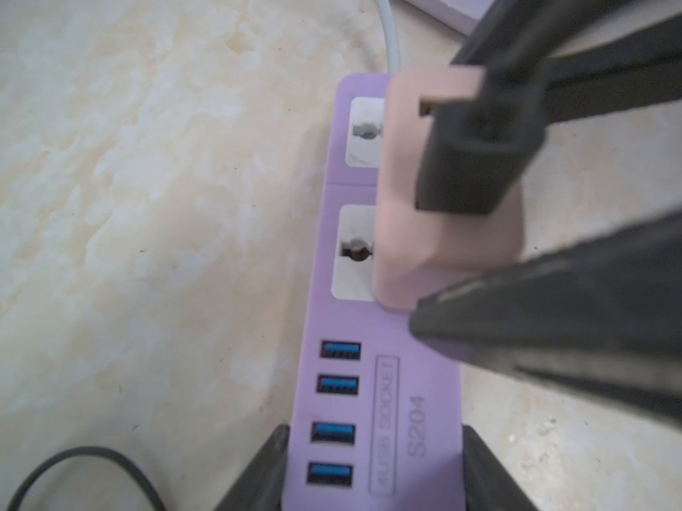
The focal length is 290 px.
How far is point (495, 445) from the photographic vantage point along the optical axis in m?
0.09

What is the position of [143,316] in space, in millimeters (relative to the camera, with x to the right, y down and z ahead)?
(-78, 23, 118)

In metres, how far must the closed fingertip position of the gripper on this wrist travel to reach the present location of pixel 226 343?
0.06

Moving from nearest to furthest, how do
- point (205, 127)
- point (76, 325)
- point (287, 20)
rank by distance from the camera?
1. point (76, 325)
2. point (205, 127)
3. point (287, 20)

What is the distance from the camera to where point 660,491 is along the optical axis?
8.7 cm

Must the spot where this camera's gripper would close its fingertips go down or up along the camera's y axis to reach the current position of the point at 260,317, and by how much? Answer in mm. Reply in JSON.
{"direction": "up", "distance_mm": 29}

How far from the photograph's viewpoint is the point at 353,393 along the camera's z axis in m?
0.07

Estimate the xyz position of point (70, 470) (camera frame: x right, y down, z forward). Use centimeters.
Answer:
(-9.0, 6.7, 10.0)

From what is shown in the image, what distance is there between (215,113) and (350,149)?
9.0cm

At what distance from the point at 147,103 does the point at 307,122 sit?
8.6 cm

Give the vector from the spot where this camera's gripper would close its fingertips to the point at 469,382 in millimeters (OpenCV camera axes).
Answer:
(41, -9, 7)

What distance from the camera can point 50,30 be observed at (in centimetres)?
18.3

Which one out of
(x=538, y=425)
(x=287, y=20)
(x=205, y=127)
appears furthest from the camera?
(x=287, y=20)

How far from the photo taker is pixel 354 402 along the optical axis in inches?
2.89

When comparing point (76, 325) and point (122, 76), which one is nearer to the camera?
point (76, 325)

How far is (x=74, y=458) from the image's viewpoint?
0.10 meters

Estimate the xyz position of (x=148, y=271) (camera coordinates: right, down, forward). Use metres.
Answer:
(-0.080, 0.006, 0.125)

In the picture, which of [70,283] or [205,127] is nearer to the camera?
[70,283]

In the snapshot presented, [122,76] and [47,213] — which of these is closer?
[47,213]

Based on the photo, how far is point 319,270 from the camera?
87mm

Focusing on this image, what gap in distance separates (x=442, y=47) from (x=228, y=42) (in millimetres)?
123

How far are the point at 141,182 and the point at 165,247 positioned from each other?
0.118ft

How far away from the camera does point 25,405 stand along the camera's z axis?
0.356ft

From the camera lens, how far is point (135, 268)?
0.411 feet

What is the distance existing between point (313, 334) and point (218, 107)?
13.1 cm

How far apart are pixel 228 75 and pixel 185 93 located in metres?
0.02

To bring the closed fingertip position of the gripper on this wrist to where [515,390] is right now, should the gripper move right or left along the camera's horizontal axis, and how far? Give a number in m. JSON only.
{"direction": "right", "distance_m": 0.058}
